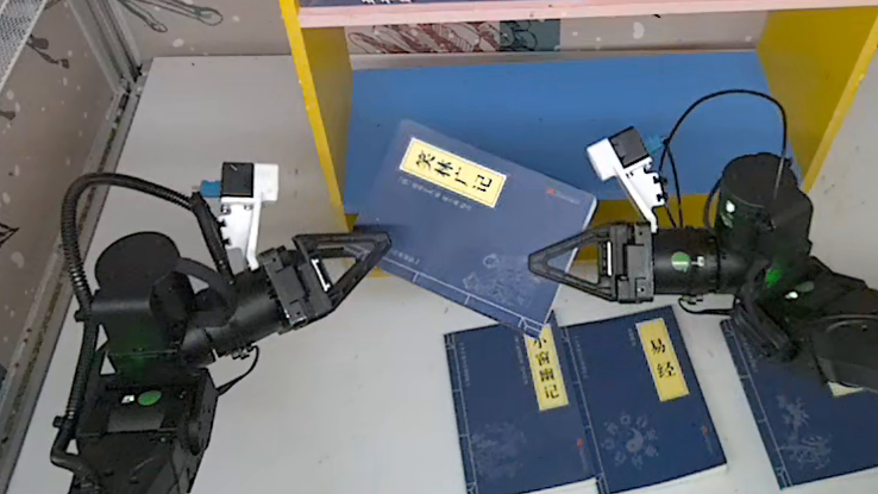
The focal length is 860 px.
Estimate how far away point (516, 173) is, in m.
0.762
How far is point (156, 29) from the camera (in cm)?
122.7
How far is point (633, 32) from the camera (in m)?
1.249
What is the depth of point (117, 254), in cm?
61.8
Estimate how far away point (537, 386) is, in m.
0.904
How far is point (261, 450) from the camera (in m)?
0.880
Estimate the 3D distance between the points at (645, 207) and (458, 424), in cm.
33.2
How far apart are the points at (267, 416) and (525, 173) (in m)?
0.389
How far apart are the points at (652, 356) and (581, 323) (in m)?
0.086
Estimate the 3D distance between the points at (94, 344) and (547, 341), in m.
0.476
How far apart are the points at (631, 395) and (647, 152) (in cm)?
30.3
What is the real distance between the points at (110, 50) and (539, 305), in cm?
79.0
